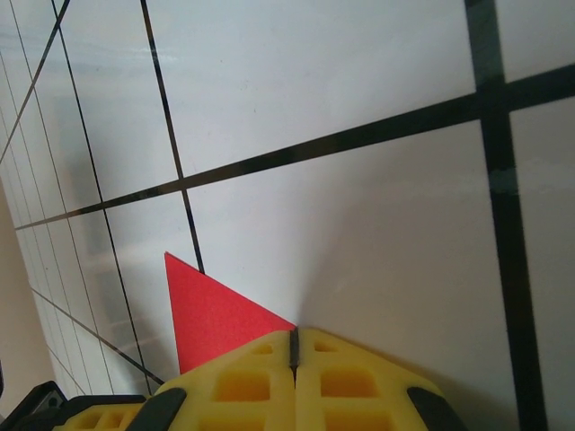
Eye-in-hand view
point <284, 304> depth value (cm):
10
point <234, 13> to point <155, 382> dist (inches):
8
